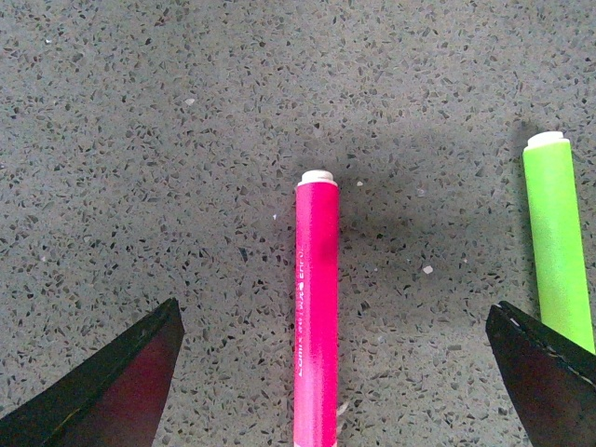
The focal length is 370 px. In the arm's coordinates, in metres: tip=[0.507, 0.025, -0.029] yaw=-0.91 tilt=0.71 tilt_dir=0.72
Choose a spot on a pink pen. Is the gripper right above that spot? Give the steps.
Pink pen: pixel (318, 193)
Going straight down, the gripper lands at: (324, 308)
Offset right in the image ≈ -0.003 m
Offset up in the image ≈ 0.039 m
Image right, in the arm's axes = (cos(yaw), sin(yaw)) = (cos(-0.91), sin(-0.91)) = (0.614, -0.790)
Image up, in the arm's axes = (-sin(yaw), cos(yaw)) = (0.790, 0.614)
Move = offset right · image right + offset up · image up = -0.003 · (0.614, -0.790) + 0.039 · (0.790, 0.614) = (0.029, 0.026) m
Goal = tip + move = (0.507, 0.025) + (0.029, 0.026) = (0.536, 0.051) m
Length of the move = √(0.029² + 0.026²) = 0.039 m
Lined up (within 0.02 m)? 0.039 ≥ 0.02, so no
